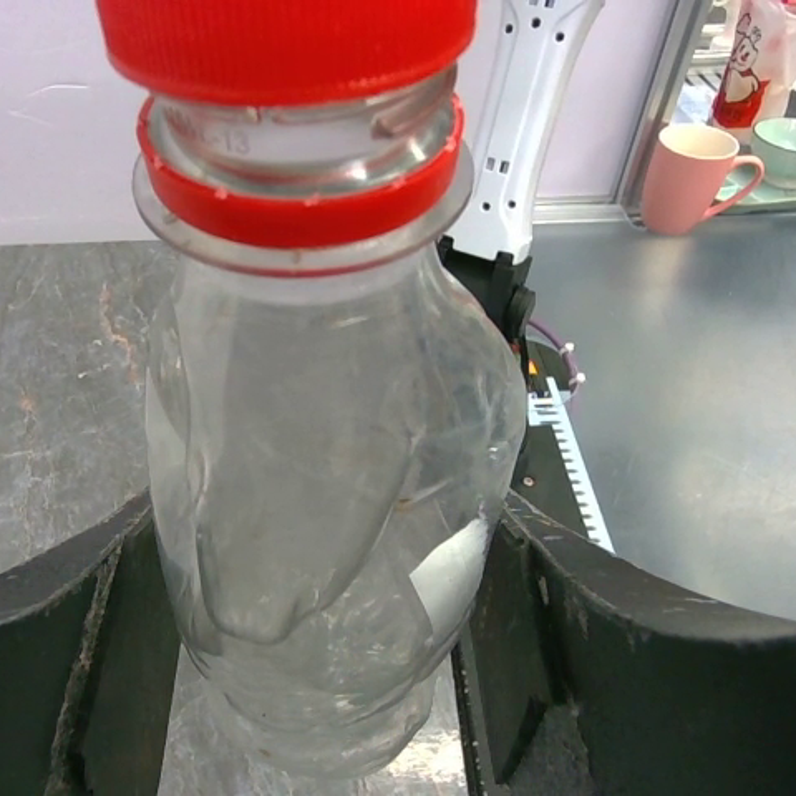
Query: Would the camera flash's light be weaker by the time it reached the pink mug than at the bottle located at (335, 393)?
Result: yes
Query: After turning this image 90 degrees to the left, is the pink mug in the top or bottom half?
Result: top
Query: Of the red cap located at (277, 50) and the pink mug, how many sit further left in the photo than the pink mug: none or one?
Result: one
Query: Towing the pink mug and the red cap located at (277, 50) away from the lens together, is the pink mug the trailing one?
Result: no
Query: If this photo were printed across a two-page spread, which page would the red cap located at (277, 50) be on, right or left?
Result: left
